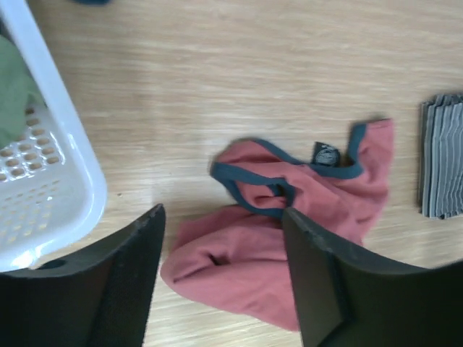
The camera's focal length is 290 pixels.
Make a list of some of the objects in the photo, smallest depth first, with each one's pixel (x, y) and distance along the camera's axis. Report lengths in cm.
green cloth: [18, 89], 24.1 cm
pink shirt: [231, 259], 27.0 cm
white plastic basket: [53, 189], 27.9 cm
folded gray striped cloth: [440, 184], 41.6 cm

